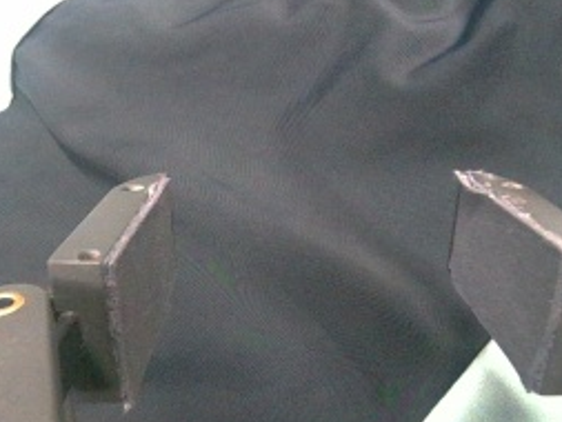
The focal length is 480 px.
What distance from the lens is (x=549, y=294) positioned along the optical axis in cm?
7.1

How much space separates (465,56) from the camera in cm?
13.8

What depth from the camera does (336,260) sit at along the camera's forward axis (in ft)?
0.463

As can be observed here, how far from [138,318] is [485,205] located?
0.213 ft

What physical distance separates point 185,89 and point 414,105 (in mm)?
77

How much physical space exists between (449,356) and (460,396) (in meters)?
0.010

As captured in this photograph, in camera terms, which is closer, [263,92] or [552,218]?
[552,218]

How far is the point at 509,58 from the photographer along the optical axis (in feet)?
0.436

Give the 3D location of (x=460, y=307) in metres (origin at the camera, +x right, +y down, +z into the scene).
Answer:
(0.048, 0.026, 0.127)

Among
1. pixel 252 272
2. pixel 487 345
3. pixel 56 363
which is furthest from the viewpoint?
pixel 252 272

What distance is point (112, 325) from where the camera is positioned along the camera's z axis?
0.073m

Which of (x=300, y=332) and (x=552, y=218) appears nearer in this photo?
(x=552, y=218)

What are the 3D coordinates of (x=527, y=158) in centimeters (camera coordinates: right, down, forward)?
(6.4, -1.4, 12.6)

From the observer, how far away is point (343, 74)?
0.152 m

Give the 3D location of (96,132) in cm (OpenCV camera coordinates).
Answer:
(-6.6, -2.8, 17.3)

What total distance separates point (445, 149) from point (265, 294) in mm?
67

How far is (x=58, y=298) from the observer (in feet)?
0.238

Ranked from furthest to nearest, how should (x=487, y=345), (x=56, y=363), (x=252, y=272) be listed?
(x=252, y=272)
(x=487, y=345)
(x=56, y=363)

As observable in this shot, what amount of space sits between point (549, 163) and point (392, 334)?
60mm

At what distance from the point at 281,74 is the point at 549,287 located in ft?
0.367

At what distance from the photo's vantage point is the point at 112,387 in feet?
0.245

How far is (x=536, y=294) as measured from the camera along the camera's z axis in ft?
0.244

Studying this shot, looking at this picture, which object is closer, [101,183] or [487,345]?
[487,345]
